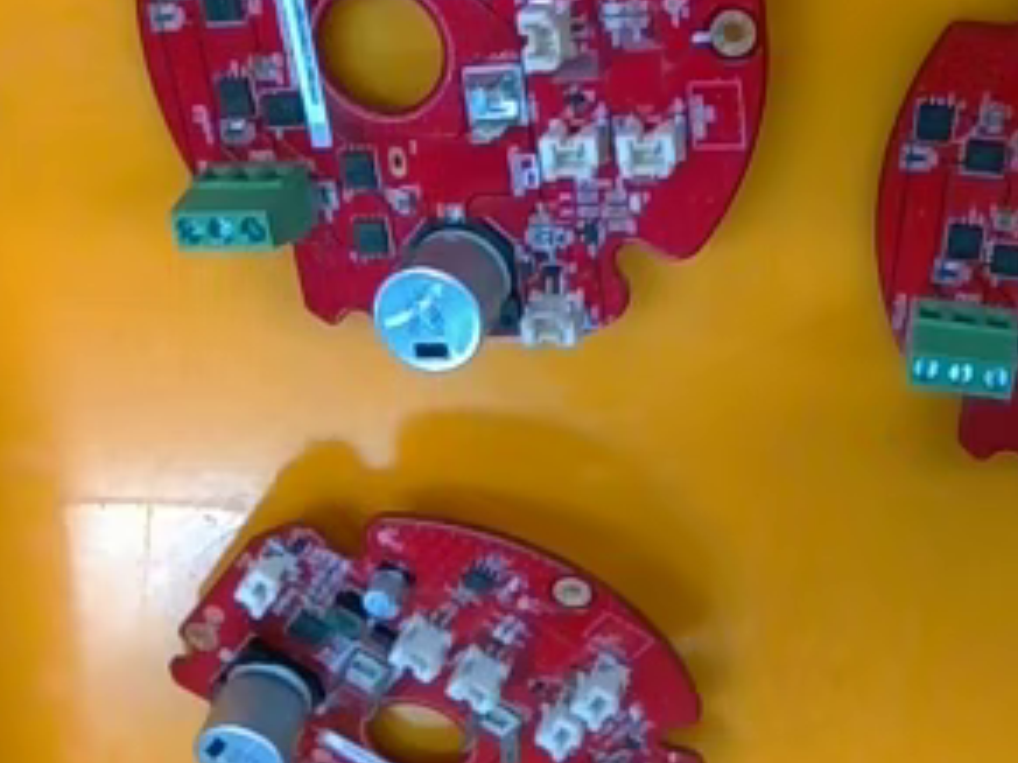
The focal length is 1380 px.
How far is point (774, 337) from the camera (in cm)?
21.9
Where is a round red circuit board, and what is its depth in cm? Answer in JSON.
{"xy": [543, 680], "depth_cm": 23.4}
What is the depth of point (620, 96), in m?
0.189
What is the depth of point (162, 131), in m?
0.209
